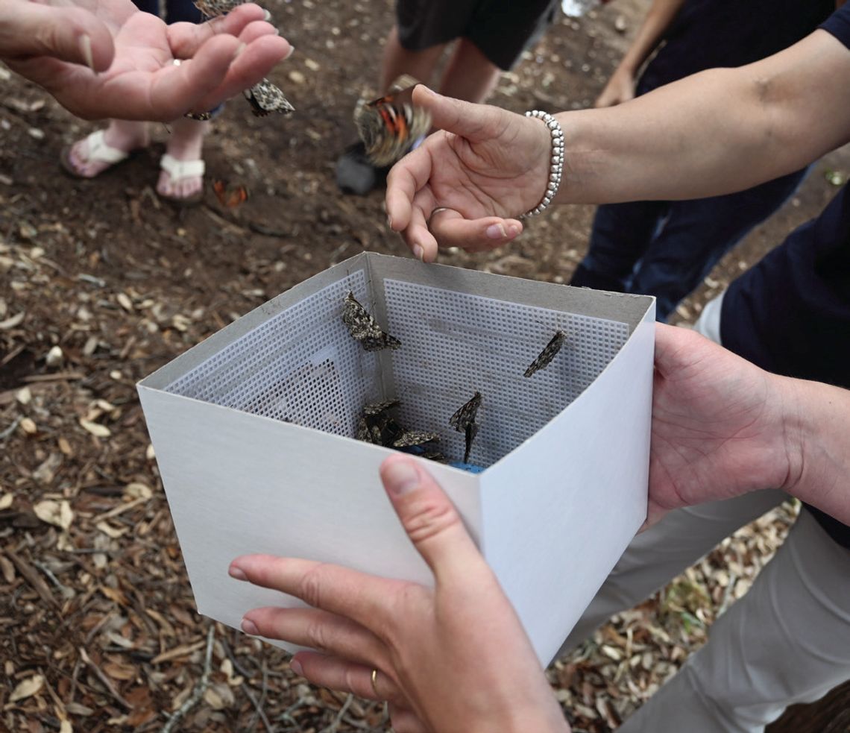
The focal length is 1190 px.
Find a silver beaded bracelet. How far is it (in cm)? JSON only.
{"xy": [552, 162], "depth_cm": 74.5}
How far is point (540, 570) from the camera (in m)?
0.58
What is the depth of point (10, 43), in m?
0.59
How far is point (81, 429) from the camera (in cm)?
99.6
